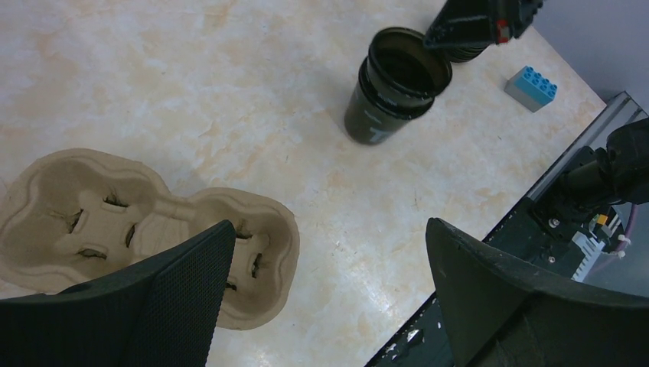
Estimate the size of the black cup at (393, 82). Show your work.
Physical size ≈ 13.0 cm
Edges: (351, 136), (423, 45)
Size in pixels = √((423 - 351)² + (136 - 45)²) = 116 px
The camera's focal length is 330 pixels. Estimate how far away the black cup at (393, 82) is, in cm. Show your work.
Depth = focal length · physical size / size in pixels = 330 · 13.0 / 116 = 37.0 cm
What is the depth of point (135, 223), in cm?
28.8
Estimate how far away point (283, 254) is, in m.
0.283
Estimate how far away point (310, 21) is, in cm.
48.5
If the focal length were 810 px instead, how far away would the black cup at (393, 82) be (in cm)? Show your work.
Depth = focal length · physical size / size in pixels = 810 · 13.0 / 116 = 90.8 cm
